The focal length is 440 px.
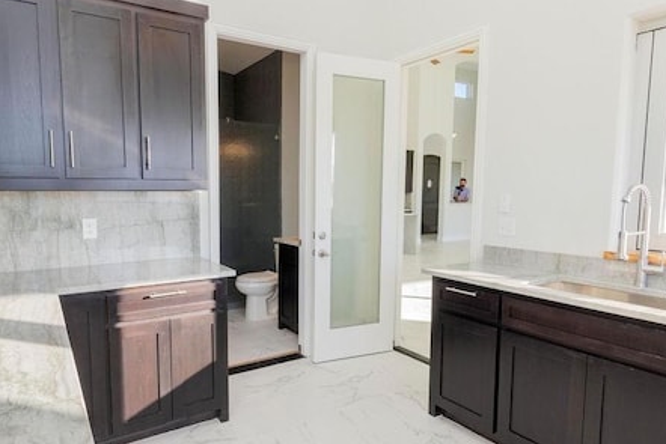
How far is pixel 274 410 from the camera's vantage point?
106 inches

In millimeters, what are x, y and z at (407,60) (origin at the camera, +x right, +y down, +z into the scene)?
(560, -1251, 3595)

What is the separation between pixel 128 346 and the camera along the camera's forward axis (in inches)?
83.7

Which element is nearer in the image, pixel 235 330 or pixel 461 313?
pixel 461 313

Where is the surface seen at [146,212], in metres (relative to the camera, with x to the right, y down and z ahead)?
(-1.18, -0.06, 2.70)

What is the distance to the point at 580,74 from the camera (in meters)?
2.56

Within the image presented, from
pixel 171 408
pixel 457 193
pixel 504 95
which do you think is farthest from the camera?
pixel 457 193

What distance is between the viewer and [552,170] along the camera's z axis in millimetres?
2702

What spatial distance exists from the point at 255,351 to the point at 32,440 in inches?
112

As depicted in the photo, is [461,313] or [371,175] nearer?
[461,313]

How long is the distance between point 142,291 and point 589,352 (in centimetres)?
207

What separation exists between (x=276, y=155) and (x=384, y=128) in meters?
1.66

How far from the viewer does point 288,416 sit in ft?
8.61

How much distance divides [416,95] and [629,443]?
803 centimetres

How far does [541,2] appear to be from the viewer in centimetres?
272

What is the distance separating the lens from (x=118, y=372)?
2104 millimetres

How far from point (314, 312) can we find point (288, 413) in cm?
92

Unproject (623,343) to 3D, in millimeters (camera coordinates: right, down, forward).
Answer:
(1155, 497, 1916)

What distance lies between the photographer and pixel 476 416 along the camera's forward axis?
2472 mm

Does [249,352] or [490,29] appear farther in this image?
[249,352]

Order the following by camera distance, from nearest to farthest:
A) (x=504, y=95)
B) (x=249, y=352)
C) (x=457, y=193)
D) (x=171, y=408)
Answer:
1. (x=171, y=408)
2. (x=504, y=95)
3. (x=249, y=352)
4. (x=457, y=193)

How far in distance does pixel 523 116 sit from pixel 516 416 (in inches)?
66.8

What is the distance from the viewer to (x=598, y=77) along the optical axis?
2.49 m
